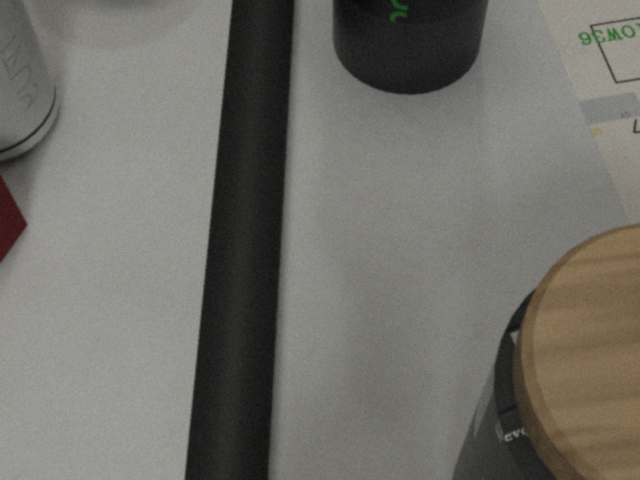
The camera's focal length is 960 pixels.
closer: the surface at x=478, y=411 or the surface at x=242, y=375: The surface at x=478, y=411.
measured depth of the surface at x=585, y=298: 19 cm.
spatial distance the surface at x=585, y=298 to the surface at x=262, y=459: 12 cm.
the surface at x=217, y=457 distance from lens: 28 cm.
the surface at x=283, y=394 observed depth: 31 cm.
